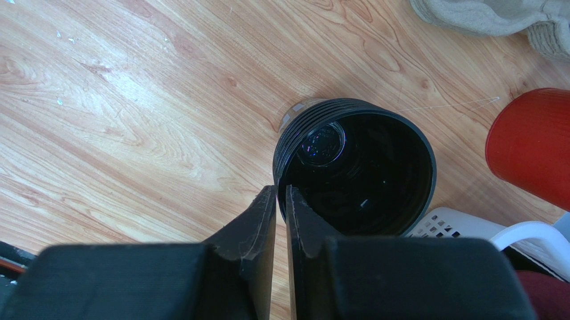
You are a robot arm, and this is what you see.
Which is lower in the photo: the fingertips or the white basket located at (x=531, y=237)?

In the photo, the white basket located at (x=531, y=237) appears lower than the fingertips.

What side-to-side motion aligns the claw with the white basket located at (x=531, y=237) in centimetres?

Maybe 19.1 cm to the right.

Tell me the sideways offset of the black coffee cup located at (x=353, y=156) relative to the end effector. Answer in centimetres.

Probably 5.5 cm to the right.

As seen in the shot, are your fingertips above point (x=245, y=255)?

Yes.

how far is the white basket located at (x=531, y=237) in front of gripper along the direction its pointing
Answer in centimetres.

Roughly 1.0 cm.

